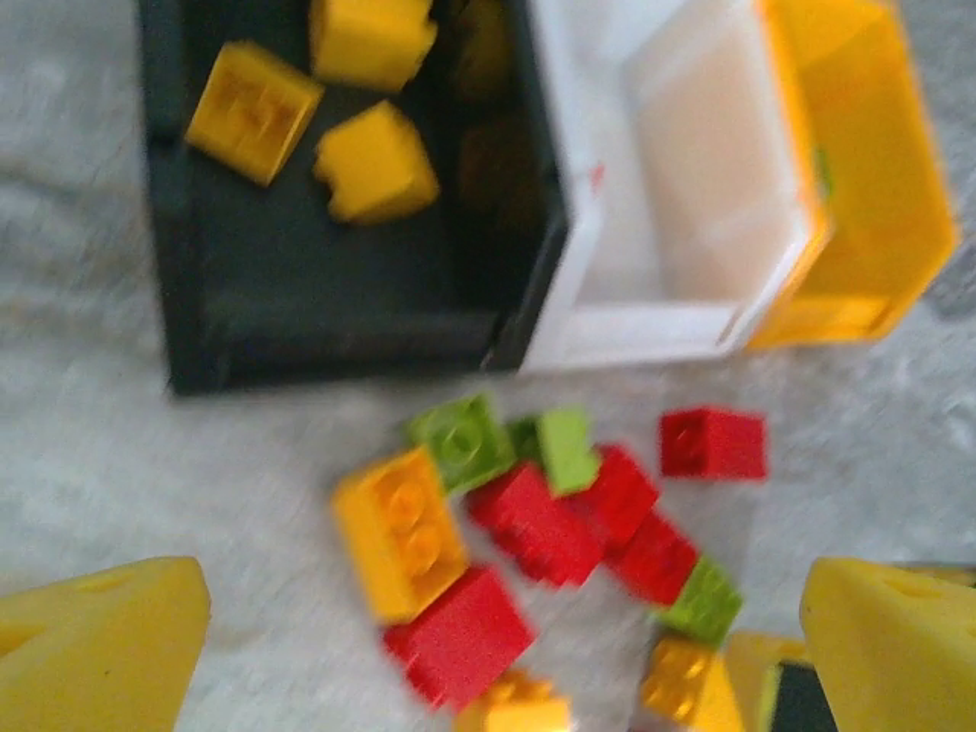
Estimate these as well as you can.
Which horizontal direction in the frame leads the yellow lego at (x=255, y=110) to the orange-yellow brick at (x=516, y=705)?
Right.
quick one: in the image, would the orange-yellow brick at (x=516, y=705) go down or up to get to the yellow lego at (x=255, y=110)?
Up.
